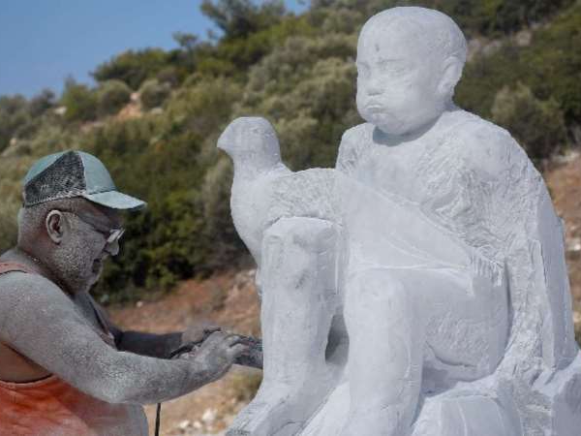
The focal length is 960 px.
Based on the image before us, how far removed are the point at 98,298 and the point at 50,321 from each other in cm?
1101

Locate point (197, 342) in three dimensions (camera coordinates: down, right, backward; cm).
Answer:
(43, -32, -330)

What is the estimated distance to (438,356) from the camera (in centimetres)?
301

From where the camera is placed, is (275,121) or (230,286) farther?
(275,121)

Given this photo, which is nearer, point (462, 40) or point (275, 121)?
point (462, 40)

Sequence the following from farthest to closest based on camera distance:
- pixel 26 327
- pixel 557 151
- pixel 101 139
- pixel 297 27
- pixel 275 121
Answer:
pixel 297 27
pixel 101 139
pixel 275 121
pixel 557 151
pixel 26 327

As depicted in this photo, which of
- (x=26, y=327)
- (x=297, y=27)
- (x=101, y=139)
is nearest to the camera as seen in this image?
(x=26, y=327)

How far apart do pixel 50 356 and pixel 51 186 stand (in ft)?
1.91

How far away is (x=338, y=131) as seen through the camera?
45.1 ft

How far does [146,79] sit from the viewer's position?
1010 inches

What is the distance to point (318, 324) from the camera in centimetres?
302

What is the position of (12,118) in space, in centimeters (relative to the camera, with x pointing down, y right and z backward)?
(-266, -746, -2584)

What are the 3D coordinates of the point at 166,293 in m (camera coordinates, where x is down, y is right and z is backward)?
(1.08, -1.79, -13.85)

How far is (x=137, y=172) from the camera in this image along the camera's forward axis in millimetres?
15565

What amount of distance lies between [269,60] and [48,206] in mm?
17052

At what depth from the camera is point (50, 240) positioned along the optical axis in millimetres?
3071

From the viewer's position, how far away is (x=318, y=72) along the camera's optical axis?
57.7 feet

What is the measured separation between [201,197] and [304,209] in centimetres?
1077

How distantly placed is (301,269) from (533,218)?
77 centimetres

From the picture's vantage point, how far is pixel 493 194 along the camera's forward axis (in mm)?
3124

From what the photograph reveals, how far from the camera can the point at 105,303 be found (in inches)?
540

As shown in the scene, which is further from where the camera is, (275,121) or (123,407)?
(275,121)

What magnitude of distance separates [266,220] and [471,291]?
76 centimetres
